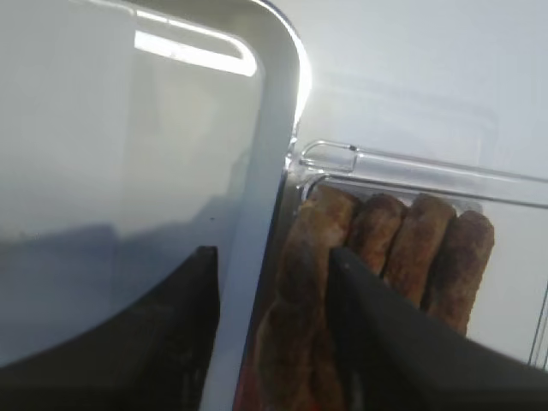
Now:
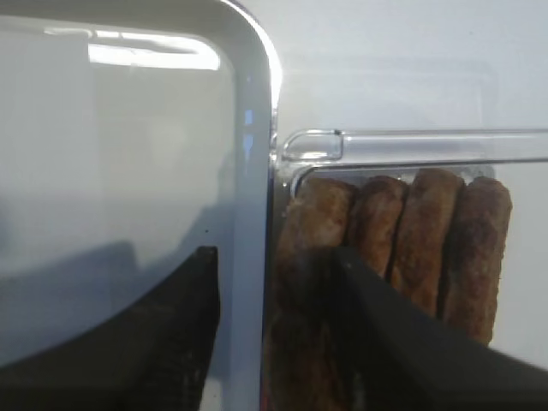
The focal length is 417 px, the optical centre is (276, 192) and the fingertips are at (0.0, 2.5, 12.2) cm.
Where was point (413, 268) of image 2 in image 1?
[402, 281]
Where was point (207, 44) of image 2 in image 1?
[246, 46]
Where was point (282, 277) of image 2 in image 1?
[286, 268]
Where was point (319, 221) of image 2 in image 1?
[327, 223]
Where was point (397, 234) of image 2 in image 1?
[392, 248]
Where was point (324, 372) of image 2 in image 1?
[309, 362]
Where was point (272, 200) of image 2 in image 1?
[281, 200]
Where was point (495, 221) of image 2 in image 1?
[479, 252]
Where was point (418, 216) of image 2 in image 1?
[413, 235]
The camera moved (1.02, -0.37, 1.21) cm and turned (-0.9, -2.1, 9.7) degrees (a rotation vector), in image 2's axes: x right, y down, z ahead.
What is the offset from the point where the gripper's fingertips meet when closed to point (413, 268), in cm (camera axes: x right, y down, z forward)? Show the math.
In image 1: (402, 281)
Lens distortion: small
Corrected for the turn = (402, 281) rotated by (0.9, 2.1, -9.7) degrees = (431, 251)
Disparity in x = 431 - 413 = 18 px
Pixels from centre = 431 - 276 = 155 px
Depth = (focal length * move right - pixels from centre * move ahead) / disparity = (417 * 1.02 - 155 * 1.21) / 18 = (425.34 - 187.55) / 18 = 237.79 / 18 = 13.2 cm
Right of the camera = (x - centre x) * depth / focal length = (413 - 276) * 13.2 / 417 = 4.3 cm
Down from the camera = (y - centre y) * depth / focal length = (268 - 192) * 13.2 / 417 = 2.4 cm
Offset = (right, down, depth) - fingertips = (4.3, 2.4, 13.2) - (0.0, 2.5, 12.2) = (4.3, -0.1, 1.0) cm
Between the fingers? maybe
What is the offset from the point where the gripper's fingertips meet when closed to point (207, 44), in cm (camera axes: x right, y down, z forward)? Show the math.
In image 1: (246, 46)
Lens distortion: small
Corrected for the turn = (246, 46) rotated by (0.9, 2.1, -9.7) degrees = (236, 45)
Disparity in x = 236 - 207 = 29 px
Pixels from centre = 236 - 276 = -40 px
Depth = (focal length * move right - pixels from centre * move ahead) / disparity = (417 * 1.02 - (-40) * 1.21) / 29 = (425.34 - (-48.4)) / 29 = 473.74 / 29 = 16.3 cm
Right of the camera = (x - centre x) * depth / focal length = (207 - 276) * 16.3 / 417 = -2.7 cm
Down from the camera = (y - centre y) * depth / focal length = (44 - 192) * 16.3 / 417 = -5.8 cm
Offset = (right, down, depth) - fingertips = (-2.7, -5.8, 16.3) - (0.0, 2.5, 12.2) = (-2.7, -8.3, 4.1) cm
Between the fingers? no
